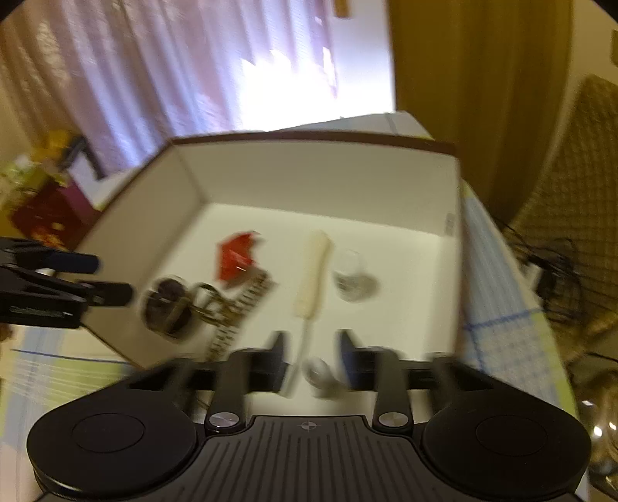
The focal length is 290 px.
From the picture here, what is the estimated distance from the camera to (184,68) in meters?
1.01

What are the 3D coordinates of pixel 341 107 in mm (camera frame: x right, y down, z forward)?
(154, -775, 1243)

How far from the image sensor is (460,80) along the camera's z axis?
0.45 meters

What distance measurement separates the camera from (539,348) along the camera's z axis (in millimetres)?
201

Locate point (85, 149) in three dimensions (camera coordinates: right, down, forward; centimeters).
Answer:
(-120.5, -63.8, 110.6)

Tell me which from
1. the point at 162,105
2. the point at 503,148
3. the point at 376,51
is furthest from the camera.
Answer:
the point at 162,105

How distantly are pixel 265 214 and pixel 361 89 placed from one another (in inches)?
40.86

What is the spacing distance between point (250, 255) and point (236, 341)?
10.1 centimetres

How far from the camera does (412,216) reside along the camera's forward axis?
0.29 m

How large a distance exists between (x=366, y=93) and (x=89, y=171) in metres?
1.45

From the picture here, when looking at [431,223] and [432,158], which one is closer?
[432,158]

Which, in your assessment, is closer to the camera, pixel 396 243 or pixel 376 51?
pixel 396 243

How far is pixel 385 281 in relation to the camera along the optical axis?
277 mm

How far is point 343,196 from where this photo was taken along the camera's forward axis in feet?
1.00

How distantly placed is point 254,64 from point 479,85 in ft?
3.37

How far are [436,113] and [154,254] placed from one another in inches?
23.47

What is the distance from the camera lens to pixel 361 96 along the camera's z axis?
3.610ft

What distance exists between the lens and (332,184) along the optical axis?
0.30 meters

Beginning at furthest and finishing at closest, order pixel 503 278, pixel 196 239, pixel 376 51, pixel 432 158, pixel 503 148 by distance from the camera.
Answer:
pixel 376 51, pixel 503 148, pixel 196 239, pixel 503 278, pixel 432 158

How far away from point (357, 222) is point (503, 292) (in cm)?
18.2

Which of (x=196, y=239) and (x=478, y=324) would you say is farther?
(x=196, y=239)

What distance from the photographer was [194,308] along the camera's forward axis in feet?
0.89

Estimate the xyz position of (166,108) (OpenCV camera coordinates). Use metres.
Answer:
(-0.703, -0.783, 1.134)
